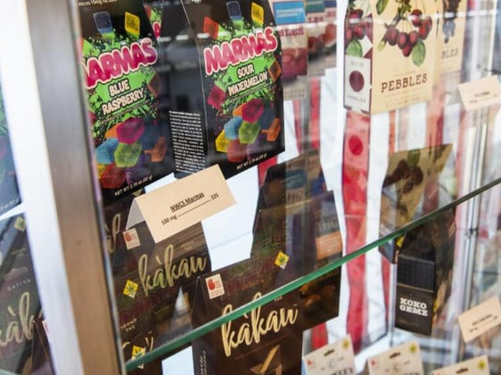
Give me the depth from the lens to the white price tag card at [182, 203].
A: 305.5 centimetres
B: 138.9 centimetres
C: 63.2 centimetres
C: 63.2 centimetres

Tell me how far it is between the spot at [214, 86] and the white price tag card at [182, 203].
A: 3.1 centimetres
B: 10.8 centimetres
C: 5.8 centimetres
B: 10.8 centimetres

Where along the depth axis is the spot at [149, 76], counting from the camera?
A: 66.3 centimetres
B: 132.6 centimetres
A: 66.3 centimetres

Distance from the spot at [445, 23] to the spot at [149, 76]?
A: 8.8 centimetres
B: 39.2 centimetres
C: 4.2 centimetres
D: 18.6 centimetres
B: 39.2 centimetres

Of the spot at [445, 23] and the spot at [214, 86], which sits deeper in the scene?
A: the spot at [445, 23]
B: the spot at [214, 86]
A: the spot at [445, 23]

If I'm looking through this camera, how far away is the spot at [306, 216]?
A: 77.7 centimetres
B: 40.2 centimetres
A: 77.7 centimetres

